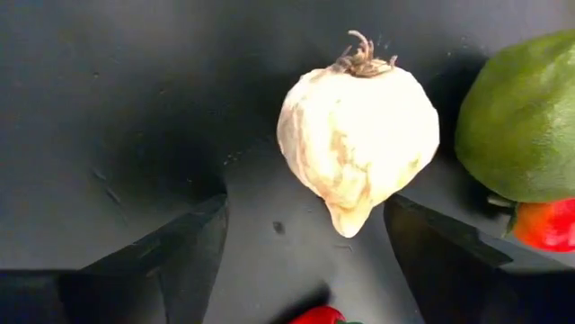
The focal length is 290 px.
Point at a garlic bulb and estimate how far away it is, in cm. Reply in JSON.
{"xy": [358, 122], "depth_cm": 7.1}
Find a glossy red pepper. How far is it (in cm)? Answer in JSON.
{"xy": [544, 226], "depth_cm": 10.2}
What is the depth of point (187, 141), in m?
0.102
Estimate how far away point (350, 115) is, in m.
0.071
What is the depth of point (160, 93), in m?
0.097
